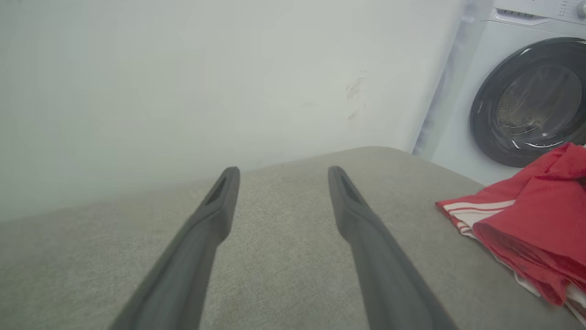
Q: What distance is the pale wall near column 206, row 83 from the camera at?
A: Approx. 0.465m
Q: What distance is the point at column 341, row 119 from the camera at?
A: Approx. 0.729m
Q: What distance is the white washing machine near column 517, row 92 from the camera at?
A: Approx. 0.814m
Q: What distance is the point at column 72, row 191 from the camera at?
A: Approx. 0.407m
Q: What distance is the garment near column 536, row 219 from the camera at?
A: Approx. 0.239m
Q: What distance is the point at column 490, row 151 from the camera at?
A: Approx. 0.907m
